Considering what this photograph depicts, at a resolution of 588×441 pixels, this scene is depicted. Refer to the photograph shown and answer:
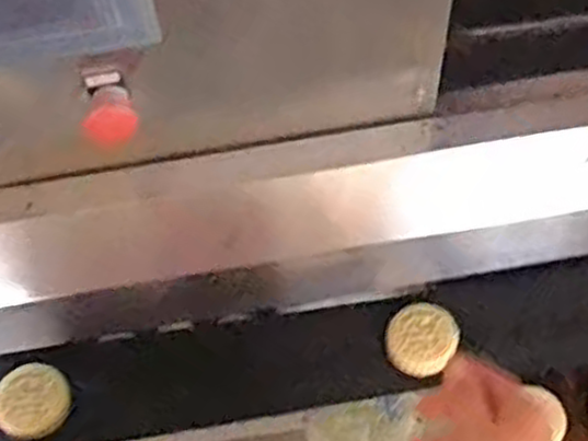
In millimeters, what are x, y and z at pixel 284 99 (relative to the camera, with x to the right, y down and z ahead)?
(-8, -102, 713)

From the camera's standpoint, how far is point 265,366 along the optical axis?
2.906 feet

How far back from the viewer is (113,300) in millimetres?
777

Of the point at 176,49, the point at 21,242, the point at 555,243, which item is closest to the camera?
the point at 176,49

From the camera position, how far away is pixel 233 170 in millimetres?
742

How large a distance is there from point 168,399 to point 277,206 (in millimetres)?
259

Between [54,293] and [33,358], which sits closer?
[54,293]

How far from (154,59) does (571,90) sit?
363 millimetres

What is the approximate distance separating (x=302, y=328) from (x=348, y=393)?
0.091 m

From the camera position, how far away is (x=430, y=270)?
840mm

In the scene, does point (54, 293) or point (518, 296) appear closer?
point (54, 293)

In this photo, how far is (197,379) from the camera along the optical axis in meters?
0.878

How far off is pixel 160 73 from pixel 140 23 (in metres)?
0.095

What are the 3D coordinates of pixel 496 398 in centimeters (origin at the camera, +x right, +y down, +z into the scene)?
(14.1, 12.4, 57.6)

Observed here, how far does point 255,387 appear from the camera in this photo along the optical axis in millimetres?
889

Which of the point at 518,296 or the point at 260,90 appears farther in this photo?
the point at 518,296

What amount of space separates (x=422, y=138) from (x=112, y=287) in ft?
1.002

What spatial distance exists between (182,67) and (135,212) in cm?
14.3

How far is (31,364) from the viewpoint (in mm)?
847

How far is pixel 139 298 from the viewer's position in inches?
30.87

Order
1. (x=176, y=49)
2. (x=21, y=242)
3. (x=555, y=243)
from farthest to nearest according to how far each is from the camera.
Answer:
(x=555, y=243) → (x=21, y=242) → (x=176, y=49)

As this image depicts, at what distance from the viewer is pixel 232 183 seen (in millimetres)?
745

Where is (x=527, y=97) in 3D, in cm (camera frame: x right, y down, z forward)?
(20.5, -10.8, 74.0)
